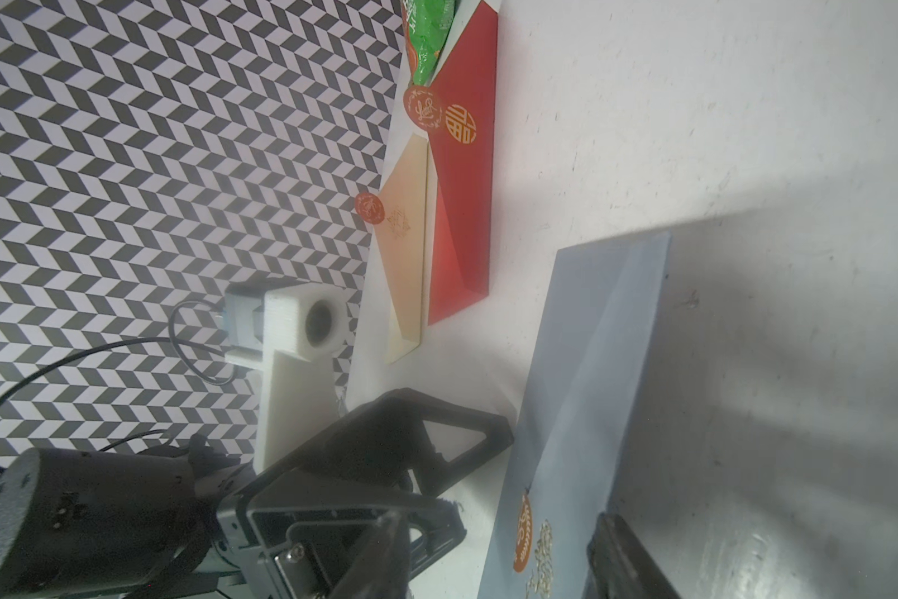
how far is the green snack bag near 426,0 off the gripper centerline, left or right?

Left: 5.8 centimetres.

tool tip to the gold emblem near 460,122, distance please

Roughly 22.6 centimetres.

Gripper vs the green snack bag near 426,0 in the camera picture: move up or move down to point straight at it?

Up.

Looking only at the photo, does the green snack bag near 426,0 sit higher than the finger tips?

Yes.

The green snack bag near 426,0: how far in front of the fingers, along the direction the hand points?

Roughly 39.8 centimetres.

